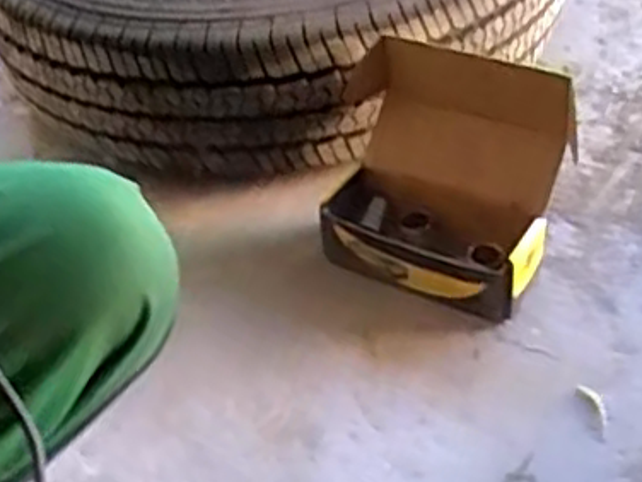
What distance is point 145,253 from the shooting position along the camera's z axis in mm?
468

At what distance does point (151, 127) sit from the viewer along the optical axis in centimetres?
90.3

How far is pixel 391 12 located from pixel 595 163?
0.807 feet

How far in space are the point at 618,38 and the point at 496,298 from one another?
40.6cm

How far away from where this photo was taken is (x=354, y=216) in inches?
33.33

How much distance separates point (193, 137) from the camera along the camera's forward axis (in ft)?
2.926

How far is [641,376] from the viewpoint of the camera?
30.44 inches

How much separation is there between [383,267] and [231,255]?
0.146m

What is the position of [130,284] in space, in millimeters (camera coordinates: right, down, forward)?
(-88, 20, 462)

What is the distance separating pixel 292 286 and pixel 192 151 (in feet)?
0.522

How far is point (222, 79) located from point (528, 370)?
0.349 m

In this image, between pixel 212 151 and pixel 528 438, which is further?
pixel 212 151

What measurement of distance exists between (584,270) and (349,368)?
225 mm

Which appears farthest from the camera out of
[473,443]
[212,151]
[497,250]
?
[212,151]

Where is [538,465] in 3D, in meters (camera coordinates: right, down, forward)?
(0.153, 0.158, 0.716)

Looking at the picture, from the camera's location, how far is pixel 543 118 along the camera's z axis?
2.622 feet

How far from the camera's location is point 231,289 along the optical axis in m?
0.859

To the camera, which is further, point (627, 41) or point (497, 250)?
point (627, 41)

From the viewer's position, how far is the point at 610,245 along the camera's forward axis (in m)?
0.867

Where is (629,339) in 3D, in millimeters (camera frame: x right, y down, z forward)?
(244, 78, 801)

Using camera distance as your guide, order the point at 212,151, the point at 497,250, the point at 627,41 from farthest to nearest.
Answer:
the point at 627,41 → the point at 212,151 → the point at 497,250

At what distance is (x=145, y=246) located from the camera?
471 mm

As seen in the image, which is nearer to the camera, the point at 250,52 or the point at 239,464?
the point at 239,464
